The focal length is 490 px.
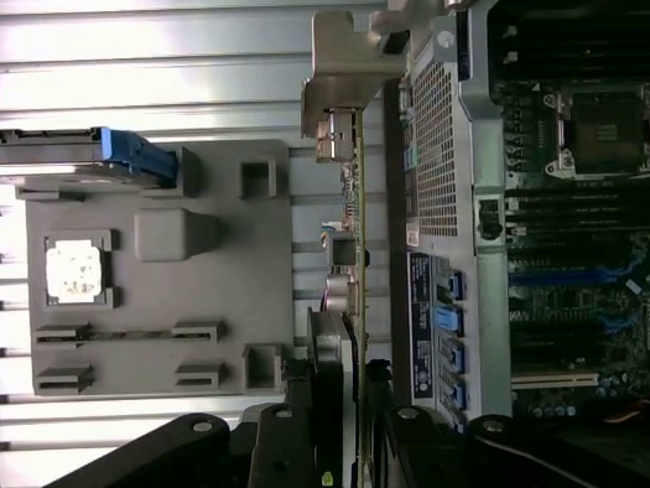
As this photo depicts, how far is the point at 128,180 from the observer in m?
0.30

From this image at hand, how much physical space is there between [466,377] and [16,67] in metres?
0.42

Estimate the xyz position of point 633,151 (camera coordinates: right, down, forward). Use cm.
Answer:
(25.0, -7.5, 39.8)

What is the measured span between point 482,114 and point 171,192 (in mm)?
227

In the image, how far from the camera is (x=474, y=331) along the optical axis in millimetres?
252

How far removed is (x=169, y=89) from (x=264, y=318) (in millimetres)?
207

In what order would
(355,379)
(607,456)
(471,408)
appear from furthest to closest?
1. (607,456)
2. (471,408)
3. (355,379)

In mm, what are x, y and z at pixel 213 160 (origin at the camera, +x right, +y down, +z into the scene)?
(-92, -69, 399)

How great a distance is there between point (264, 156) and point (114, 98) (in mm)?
136

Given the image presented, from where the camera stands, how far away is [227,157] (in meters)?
0.40

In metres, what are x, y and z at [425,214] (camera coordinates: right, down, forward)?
(0.069, -0.020, 0.340)

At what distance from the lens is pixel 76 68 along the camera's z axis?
0.40 metres

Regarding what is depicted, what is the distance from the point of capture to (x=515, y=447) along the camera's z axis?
0.312 ft

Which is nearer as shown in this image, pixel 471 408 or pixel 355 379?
pixel 355 379

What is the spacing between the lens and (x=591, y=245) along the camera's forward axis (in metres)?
0.40

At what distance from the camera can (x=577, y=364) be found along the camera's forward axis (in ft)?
1.32

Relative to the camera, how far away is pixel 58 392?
377 millimetres

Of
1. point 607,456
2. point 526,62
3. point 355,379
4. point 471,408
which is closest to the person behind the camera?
point 355,379

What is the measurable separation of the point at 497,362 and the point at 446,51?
16.3 cm

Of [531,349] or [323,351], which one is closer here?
[323,351]

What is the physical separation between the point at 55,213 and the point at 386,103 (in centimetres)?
28.6

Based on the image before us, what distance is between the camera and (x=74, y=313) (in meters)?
0.39
